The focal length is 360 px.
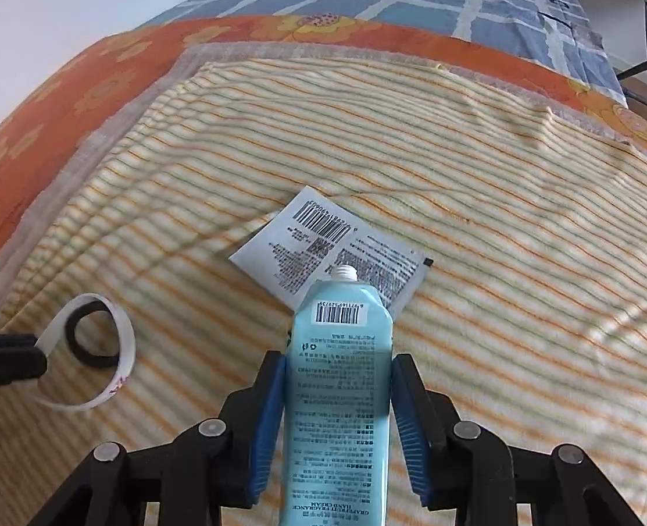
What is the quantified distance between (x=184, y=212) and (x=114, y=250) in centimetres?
5.0

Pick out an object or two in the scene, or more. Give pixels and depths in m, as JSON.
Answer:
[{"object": "sachet", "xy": [325, 245], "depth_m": 0.173}, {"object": "blue tube", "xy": [337, 411], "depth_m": 0.109}, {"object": "striped blanket", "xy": [534, 224], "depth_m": 0.172}]

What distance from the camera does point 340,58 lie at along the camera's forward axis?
27.1cm

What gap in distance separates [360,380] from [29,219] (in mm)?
296

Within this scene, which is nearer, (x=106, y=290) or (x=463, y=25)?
(x=106, y=290)

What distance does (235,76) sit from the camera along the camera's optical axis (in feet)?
0.899

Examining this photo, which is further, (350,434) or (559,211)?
(559,211)

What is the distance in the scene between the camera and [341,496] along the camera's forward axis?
96mm

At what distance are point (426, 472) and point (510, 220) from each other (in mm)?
149

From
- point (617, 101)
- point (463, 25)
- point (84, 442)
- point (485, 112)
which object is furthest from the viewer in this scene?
point (463, 25)

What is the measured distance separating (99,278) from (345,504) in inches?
6.80

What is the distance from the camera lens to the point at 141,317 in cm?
16.3

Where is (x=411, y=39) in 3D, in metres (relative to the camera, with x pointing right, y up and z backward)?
(0.097, 0.249, -0.335)

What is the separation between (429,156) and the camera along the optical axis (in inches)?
8.07

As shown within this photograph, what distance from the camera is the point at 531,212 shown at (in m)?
0.179

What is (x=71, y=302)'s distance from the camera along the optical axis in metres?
0.164

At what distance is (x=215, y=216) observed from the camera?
0.633ft

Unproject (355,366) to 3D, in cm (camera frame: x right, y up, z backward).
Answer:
(1.0, -3.4, -11.5)
